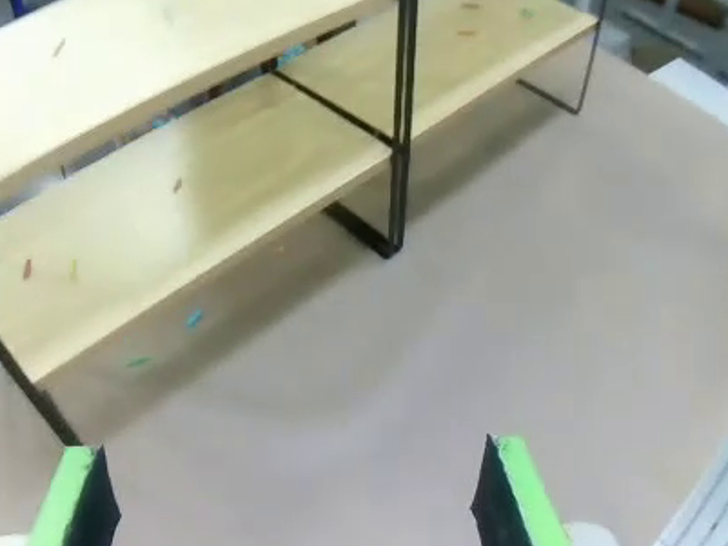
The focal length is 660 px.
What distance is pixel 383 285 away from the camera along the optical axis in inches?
28.80

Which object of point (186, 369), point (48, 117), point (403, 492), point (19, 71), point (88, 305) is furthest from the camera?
point (186, 369)

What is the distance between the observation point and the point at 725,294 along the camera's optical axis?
2.420 feet

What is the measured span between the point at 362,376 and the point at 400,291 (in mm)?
116

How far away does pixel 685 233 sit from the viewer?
0.797 metres

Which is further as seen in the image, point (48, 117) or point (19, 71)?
point (19, 71)

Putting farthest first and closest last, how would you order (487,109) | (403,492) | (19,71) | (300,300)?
1. (487,109)
2. (300,300)
3. (403,492)
4. (19,71)

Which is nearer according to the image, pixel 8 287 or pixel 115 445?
pixel 8 287

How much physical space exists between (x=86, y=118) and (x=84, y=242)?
201 mm

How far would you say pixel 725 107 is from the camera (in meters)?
1.682

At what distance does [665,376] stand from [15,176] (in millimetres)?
646

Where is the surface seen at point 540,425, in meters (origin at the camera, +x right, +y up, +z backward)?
(0.178, -0.150, -0.630)

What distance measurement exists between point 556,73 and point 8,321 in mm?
877

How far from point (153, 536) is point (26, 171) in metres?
0.357

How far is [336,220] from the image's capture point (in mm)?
790

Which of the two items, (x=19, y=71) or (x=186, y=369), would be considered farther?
(x=186, y=369)

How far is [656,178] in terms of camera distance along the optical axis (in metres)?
0.859

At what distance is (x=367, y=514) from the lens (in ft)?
1.864

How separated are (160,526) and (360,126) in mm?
436

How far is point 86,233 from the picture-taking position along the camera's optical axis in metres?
0.559

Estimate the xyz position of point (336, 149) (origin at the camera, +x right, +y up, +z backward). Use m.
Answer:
(-0.025, 0.120, -0.632)

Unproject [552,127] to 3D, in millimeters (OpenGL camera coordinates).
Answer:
(277, 209, -918)

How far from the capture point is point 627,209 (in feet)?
2.689
